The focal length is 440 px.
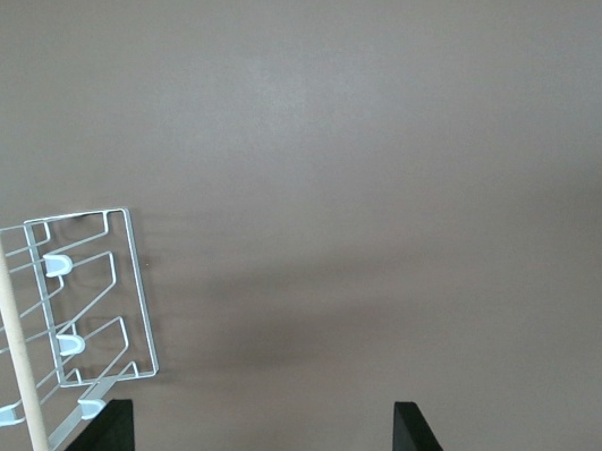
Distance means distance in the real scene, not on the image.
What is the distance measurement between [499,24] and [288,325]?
0.456 metres

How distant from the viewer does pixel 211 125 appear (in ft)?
1.790

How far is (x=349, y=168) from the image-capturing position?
556mm

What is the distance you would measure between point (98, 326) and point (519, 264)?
1.850 ft

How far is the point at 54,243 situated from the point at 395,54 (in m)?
0.488

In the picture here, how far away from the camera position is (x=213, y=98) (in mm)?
541

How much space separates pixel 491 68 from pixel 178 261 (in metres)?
0.459

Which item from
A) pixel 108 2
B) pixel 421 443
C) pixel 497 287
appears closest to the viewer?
pixel 421 443

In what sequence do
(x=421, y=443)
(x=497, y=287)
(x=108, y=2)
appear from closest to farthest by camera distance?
1. (x=421, y=443)
2. (x=108, y=2)
3. (x=497, y=287)

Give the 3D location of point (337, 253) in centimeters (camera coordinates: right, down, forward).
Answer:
(4.7, 3.6, 57.0)

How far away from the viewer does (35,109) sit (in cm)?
53.8

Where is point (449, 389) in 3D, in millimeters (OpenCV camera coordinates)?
(204, 226, 598)

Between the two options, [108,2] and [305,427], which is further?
[305,427]

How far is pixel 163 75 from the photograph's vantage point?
0.537 metres

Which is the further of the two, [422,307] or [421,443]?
[422,307]

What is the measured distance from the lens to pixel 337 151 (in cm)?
55.3

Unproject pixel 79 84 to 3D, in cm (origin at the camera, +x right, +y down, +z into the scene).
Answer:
(-27.0, -17.2, 53.5)

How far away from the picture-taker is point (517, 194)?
56.5 cm

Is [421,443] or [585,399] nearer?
[421,443]

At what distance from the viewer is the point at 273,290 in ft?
1.884

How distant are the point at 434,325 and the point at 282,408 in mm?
236

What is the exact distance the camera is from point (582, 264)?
0.579 metres

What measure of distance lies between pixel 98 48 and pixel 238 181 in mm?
232
